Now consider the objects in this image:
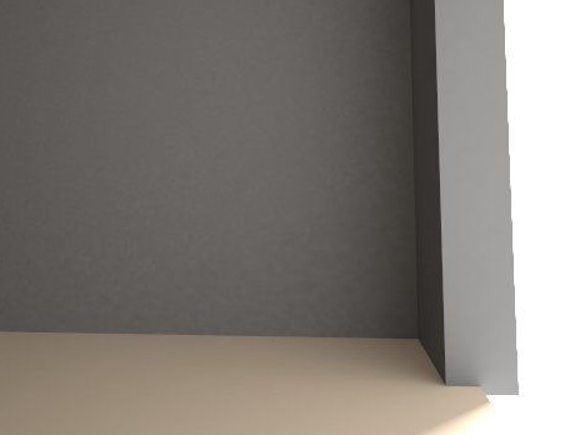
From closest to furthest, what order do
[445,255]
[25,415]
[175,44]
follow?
[25,415] < [445,255] < [175,44]

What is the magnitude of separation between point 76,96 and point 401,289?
6.10 feet

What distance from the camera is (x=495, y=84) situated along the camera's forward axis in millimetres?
4815

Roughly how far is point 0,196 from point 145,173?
742 millimetres

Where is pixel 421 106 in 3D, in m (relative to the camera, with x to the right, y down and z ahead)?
(0.63, -0.51, 5.26)

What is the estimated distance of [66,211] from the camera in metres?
5.58

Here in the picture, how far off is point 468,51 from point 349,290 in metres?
1.46

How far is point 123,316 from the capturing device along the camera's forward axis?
566 centimetres

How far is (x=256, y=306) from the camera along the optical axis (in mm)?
5677

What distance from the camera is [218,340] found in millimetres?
5597

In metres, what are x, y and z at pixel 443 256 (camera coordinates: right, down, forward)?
(0.64, 0.15, 4.91)

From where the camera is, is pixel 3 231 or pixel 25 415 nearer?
pixel 25 415

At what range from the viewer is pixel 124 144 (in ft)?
18.2

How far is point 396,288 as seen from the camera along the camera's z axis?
5.69m

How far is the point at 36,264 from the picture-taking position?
561 cm

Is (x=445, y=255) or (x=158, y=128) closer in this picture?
(x=445, y=255)

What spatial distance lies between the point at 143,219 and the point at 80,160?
427 millimetres

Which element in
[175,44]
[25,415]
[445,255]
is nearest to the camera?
[25,415]

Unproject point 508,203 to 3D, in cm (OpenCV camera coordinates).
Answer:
(93, -7, 489)

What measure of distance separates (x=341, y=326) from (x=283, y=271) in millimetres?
380

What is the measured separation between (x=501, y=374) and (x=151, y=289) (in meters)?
1.71

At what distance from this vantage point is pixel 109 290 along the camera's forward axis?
564cm

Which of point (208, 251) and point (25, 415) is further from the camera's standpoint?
point (208, 251)
